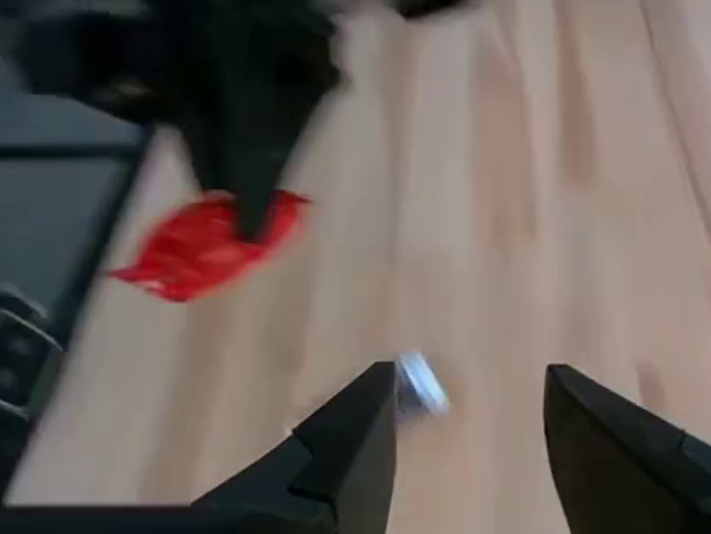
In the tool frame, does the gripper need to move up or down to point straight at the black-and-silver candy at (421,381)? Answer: Down
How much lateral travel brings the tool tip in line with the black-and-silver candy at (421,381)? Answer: Left by 1.6cm
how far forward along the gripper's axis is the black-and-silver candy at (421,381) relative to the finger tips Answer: Roughly 15.2cm
